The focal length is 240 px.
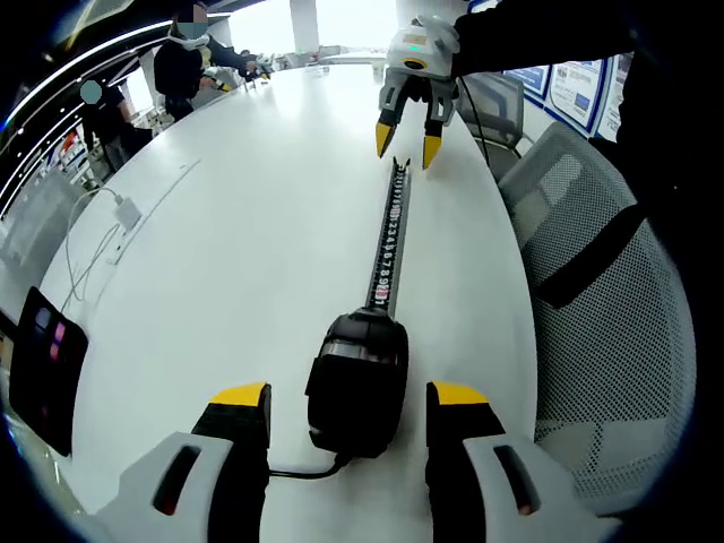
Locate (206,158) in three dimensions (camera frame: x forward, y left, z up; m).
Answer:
(0.394, 0.324, 0.252)

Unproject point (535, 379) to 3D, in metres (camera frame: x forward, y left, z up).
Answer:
(0.168, -0.174, -0.101)

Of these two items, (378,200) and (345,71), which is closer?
(378,200)

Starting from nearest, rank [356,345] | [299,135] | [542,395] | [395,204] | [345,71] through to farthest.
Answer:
[356,345]
[542,395]
[395,204]
[299,135]
[345,71]

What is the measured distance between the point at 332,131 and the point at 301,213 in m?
0.255

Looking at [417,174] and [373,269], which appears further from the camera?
[417,174]

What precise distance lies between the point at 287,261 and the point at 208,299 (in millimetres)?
94

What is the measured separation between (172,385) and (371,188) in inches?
12.95

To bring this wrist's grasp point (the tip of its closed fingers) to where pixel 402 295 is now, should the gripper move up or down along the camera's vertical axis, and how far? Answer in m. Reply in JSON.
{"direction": "up", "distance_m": 0.040}

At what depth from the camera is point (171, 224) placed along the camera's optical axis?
281mm

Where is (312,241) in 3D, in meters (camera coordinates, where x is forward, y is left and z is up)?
(0.255, 0.048, 0.037)

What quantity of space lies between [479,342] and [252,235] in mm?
267

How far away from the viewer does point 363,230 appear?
0.264 metres

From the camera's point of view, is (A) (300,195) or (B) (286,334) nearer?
(B) (286,334)

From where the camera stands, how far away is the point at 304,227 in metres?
0.266

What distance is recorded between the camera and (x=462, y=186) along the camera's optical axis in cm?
31.7

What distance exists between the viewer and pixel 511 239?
260mm

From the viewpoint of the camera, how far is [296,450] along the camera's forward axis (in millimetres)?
139

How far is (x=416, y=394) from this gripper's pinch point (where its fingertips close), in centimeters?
7.4

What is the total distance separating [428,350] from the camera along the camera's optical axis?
0.635 feet

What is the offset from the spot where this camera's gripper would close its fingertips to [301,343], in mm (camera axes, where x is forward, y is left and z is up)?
(76, 50, 2)

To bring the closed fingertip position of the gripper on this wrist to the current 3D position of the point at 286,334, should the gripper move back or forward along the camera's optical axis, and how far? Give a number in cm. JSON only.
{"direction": "forward", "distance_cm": 8.0}

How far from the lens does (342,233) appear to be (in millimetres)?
262

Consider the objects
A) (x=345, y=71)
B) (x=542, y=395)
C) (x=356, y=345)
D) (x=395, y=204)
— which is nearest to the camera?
(x=356, y=345)

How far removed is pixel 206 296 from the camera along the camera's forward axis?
0.213 meters

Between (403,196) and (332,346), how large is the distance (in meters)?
0.242

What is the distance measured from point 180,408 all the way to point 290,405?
0.111m
